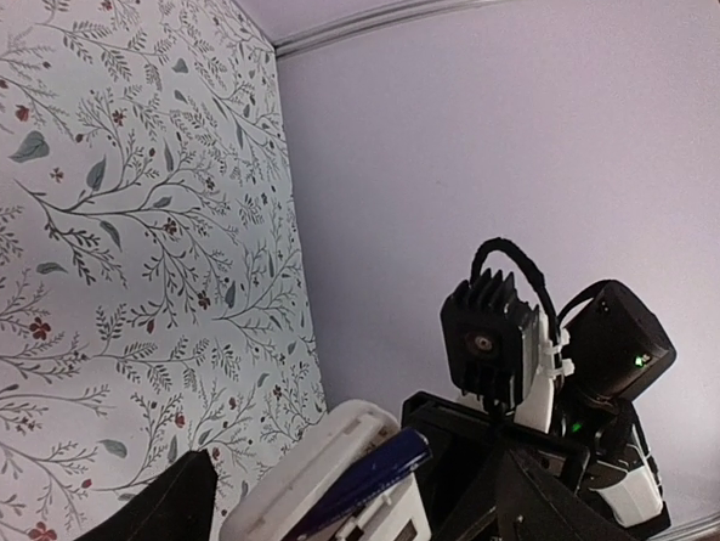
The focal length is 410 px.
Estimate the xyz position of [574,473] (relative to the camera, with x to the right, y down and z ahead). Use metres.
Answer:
(0.099, 0.093, 0.157)

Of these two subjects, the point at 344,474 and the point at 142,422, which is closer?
the point at 344,474

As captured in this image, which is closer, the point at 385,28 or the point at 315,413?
the point at 315,413

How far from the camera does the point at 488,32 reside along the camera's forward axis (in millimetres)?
634

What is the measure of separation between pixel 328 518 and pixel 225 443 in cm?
31.2

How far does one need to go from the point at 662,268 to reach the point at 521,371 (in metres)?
0.589

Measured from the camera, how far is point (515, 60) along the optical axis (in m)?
0.620

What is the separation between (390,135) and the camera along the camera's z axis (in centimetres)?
67.0

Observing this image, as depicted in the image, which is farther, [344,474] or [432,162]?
[432,162]

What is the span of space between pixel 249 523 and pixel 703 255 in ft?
2.475

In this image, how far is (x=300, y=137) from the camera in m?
0.709

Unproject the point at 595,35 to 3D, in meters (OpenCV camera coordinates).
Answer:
(0.428, -0.421, 0.583)

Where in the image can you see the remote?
(352,472)

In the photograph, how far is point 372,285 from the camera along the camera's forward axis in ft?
2.182

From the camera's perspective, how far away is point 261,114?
0.566m

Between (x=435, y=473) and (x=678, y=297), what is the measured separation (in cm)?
61.5

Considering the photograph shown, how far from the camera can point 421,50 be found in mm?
663

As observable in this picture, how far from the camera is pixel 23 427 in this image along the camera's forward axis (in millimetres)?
165
